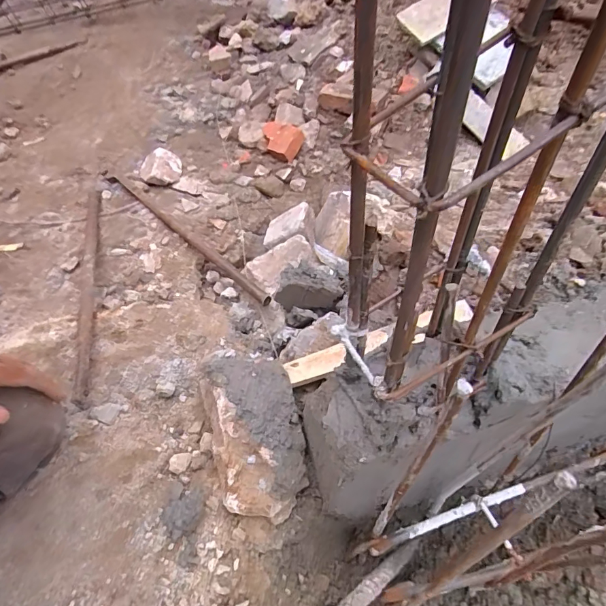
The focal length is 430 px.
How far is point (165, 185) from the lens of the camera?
103.4 cm

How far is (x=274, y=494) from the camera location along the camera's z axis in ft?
1.728

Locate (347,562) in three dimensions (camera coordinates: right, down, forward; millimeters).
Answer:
(61, 352, 579)

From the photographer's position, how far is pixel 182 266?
2.911 ft

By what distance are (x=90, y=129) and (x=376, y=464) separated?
1257mm

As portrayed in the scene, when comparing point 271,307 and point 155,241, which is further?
point 155,241

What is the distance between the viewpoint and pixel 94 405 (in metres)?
0.614

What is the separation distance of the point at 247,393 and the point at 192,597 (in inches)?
9.00

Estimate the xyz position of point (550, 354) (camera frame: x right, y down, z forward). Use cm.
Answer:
(27.6, 5.7, 47.5)

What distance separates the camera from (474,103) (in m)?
1.026

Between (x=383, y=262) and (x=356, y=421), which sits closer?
(x=356, y=421)

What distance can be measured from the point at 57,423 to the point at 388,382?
414mm

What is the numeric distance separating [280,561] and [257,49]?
5.012 ft

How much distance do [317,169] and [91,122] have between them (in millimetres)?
722

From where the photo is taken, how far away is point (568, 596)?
56.2 centimetres

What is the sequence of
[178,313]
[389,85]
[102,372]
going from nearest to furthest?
[102,372] < [178,313] < [389,85]

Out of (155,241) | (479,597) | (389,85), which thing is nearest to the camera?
(479,597)

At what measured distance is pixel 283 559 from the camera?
54.2 centimetres

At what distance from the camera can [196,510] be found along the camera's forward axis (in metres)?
0.505

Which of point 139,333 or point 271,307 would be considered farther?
point 271,307

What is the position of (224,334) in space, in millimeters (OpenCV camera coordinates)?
(-130, 51, 702)

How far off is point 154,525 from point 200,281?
0.478m

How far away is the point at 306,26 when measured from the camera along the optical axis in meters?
1.582
